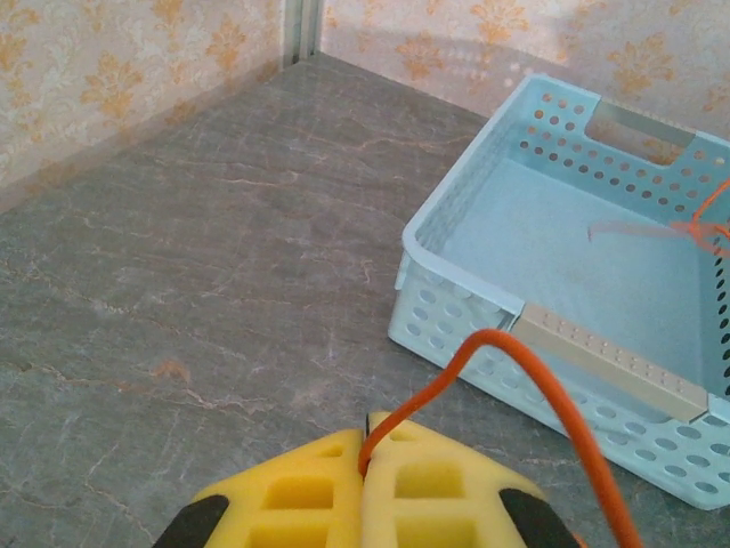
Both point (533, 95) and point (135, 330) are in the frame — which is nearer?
point (135, 330)

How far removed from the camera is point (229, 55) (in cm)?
46.9

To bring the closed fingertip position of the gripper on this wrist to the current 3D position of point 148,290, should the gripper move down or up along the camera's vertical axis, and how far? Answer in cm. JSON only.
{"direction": "up", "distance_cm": 2.5}

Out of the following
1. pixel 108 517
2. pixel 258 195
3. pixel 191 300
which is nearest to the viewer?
pixel 108 517

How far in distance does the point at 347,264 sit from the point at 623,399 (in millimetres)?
183

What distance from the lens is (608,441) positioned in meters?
0.231

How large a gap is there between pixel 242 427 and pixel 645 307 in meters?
0.295

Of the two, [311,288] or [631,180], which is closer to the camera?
[311,288]

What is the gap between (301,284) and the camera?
0.296 m

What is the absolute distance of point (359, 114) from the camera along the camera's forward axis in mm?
465

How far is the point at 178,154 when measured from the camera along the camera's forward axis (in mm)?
369

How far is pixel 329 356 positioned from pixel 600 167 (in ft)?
1.038

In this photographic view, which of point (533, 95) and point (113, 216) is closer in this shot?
point (113, 216)

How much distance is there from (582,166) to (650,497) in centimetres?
28.8

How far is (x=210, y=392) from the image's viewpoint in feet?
0.774

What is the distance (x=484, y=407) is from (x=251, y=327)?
0.143 m

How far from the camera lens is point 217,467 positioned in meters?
0.211

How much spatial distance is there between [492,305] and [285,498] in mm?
147

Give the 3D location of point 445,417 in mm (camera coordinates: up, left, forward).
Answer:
(-79, -48, 248)

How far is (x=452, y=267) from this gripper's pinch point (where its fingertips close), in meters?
0.125

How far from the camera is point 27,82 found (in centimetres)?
30.6

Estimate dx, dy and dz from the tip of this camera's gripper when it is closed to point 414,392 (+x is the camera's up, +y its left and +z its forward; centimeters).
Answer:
(-3.2, -3.0, 16.2)

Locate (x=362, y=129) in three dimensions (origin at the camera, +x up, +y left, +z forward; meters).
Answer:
(0.145, -0.003, 0.445)

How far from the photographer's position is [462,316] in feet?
0.733

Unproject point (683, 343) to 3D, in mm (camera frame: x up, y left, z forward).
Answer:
(-48, -228, 312)

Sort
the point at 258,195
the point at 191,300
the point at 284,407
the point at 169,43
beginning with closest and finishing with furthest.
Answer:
the point at 284,407 < the point at 191,300 < the point at 258,195 < the point at 169,43

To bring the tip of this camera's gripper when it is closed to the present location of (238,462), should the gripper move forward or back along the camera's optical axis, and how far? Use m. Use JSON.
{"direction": "forward", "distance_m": 0.120}
